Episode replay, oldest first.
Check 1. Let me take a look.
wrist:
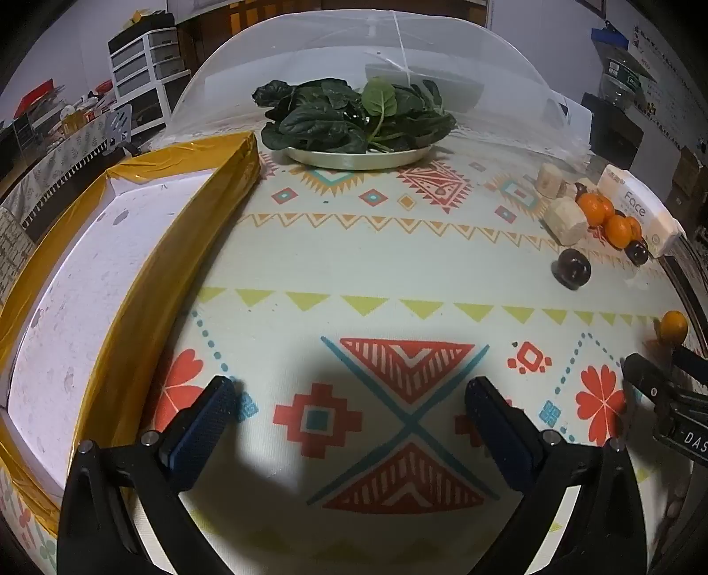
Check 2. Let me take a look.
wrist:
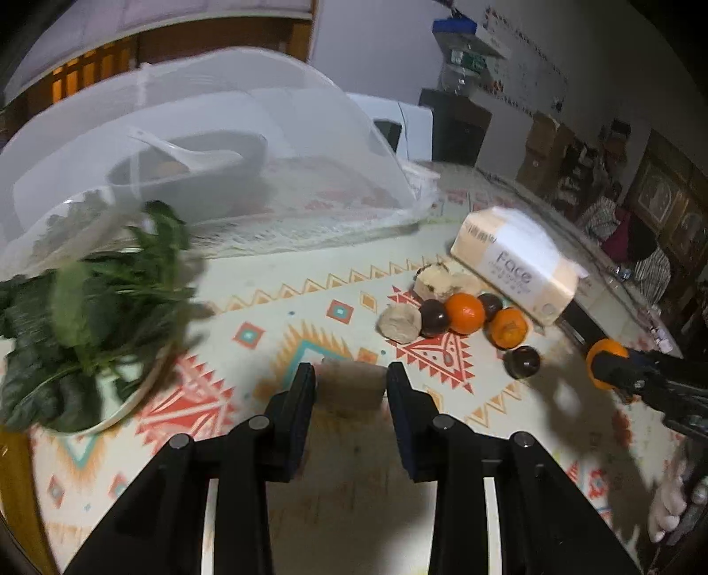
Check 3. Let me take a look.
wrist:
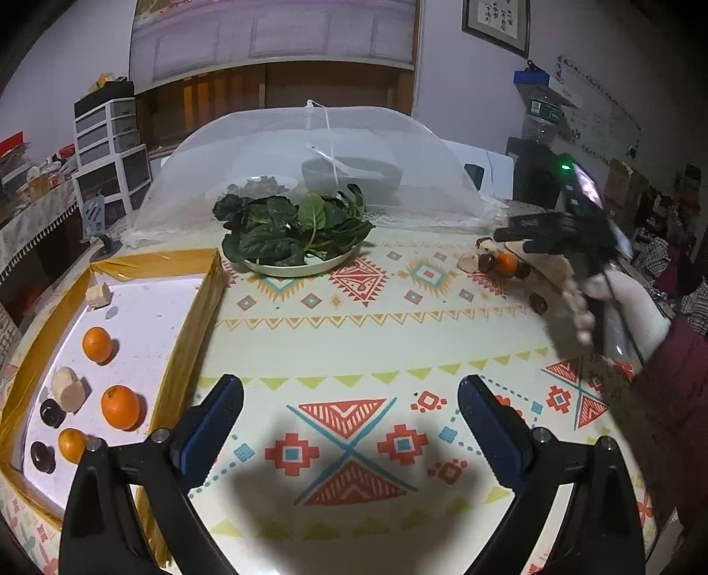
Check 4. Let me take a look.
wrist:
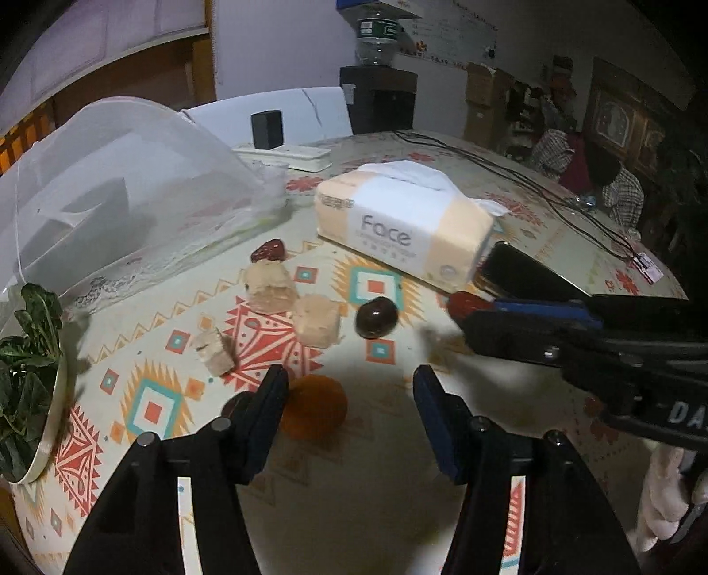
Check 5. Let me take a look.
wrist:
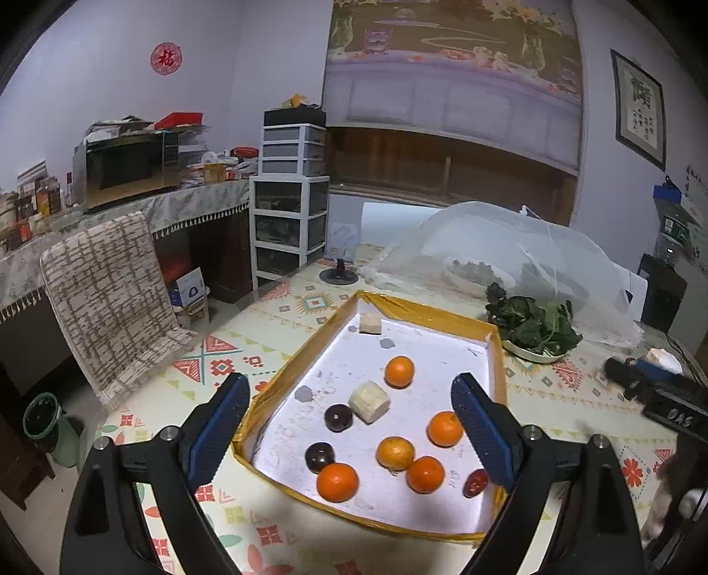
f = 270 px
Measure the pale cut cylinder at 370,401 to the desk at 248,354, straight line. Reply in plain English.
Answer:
They're about 0.178 meters apart.
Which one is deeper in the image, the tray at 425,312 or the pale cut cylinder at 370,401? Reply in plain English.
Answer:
My answer is the tray.
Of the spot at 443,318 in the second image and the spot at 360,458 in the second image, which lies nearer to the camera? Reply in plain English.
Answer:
I'd say the spot at 360,458 in the second image.
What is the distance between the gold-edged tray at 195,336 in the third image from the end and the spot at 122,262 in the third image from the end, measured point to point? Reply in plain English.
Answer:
It comes to 0.200 meters.
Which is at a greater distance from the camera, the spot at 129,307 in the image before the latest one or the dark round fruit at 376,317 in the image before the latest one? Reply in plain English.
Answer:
The spot at 129,307 in the image before the latest one lies farther out.
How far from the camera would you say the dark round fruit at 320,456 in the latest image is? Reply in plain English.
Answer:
The depth is 0.197 meters.
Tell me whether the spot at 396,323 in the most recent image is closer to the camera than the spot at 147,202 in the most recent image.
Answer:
Yes.
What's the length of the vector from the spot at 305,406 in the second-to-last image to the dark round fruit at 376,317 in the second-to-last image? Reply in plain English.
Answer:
The distance is about 0.070 meters.
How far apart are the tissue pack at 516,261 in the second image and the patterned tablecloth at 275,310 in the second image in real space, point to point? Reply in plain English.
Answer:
It comes to 0.222 meters.
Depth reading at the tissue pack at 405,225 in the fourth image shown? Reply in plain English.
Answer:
Estimated at 0.180 meters.
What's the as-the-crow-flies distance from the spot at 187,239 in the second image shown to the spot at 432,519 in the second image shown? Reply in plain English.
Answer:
Straight line: 0.247 meters.
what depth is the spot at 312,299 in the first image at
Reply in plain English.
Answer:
The depth is 0.143 meters.
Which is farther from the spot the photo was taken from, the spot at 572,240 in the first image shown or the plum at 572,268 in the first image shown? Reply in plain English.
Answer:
The spot at 572,240 in the first image shown, it's more distant.
